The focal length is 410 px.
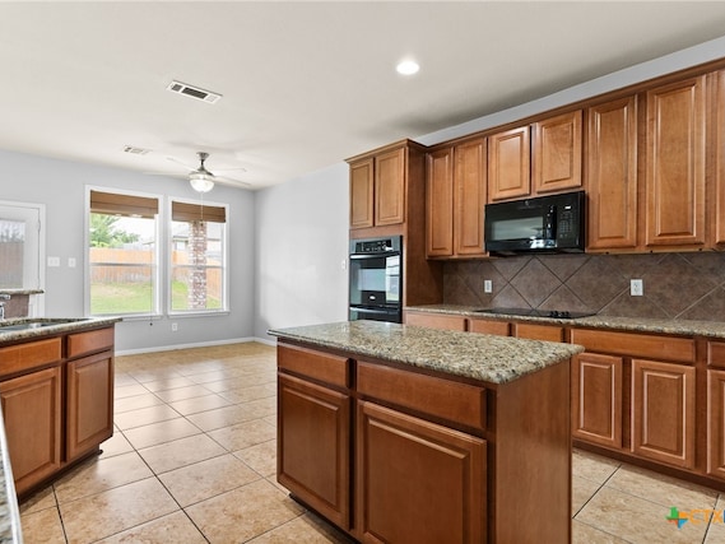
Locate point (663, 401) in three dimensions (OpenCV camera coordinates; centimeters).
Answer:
(176, 76, 239)

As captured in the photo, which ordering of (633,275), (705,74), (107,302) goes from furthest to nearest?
(107,302)
(633,275)
(705,74)

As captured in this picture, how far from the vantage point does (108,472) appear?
8.34ft

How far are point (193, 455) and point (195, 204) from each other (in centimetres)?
463

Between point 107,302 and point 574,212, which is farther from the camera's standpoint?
point 107,302

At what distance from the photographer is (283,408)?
2.14 meters

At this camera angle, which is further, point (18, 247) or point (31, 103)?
point (18, 247)

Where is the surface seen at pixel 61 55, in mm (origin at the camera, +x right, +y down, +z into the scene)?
(-2020, -1456, 2794)

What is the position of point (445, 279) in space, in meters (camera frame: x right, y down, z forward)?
(0.86, 0.08, 4.25)

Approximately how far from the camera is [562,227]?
3.03 meters

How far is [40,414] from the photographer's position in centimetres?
224

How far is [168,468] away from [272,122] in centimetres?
306

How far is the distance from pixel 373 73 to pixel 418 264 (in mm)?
1748

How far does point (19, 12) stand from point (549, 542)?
370 centimetres

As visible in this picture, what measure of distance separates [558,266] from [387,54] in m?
2.14

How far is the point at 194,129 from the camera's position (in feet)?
13.7

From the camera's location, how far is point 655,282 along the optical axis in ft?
9.48

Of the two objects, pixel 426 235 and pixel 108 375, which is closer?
pixel 108 375

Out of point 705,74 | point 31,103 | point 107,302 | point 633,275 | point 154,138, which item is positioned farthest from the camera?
point 107,302

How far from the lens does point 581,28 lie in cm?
245

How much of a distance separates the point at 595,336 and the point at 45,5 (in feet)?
12.4

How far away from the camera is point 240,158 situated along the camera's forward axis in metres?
5.25

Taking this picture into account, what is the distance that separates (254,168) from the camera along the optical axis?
573 cm
